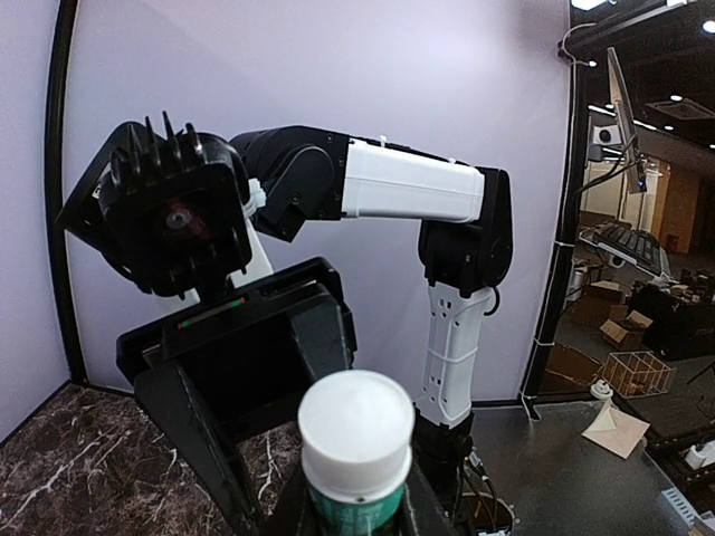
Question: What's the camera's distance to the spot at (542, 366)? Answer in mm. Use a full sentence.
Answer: The spot at (542, 366) sits 711 millimeters from the camera.

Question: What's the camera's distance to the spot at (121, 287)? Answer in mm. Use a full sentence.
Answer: The spot at (121, 287) sits 688 millimeters from the camera.

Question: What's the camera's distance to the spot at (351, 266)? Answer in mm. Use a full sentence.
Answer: The spot at (351, 266) sits 679 millimeters from the camera.

